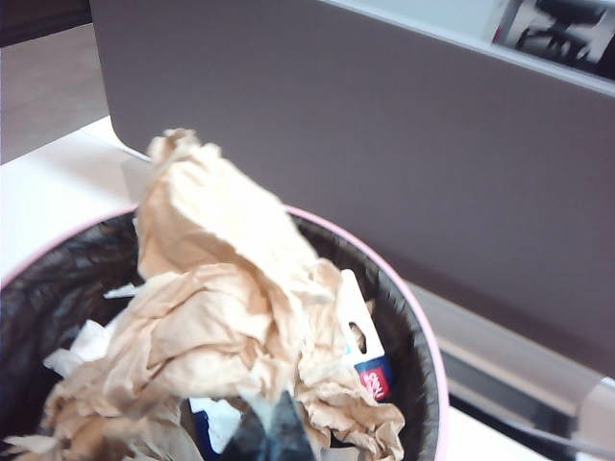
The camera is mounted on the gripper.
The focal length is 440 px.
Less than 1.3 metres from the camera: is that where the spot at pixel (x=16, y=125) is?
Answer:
No.
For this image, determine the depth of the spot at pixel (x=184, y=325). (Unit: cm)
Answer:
9.7 centimetres.
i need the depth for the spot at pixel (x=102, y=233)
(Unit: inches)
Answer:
10.9 inches.
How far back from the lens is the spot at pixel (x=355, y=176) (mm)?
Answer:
541 millimetres.
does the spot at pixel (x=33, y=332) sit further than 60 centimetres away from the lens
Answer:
No.
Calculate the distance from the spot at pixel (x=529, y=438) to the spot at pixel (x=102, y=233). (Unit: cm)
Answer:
48.4 centimetres.
